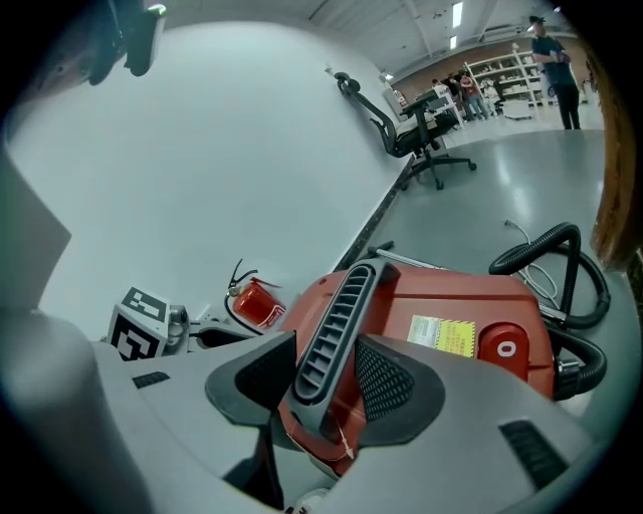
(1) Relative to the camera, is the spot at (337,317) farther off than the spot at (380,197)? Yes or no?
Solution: No
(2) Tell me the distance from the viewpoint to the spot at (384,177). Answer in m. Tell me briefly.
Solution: It's 1.185 m away.
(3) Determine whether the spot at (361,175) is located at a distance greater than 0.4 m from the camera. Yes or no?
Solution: Yes
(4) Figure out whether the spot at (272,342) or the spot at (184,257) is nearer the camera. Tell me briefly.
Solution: That would be the spot at (272,342).
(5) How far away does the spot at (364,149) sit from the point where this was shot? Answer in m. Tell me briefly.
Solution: 1.021 m from the camera.
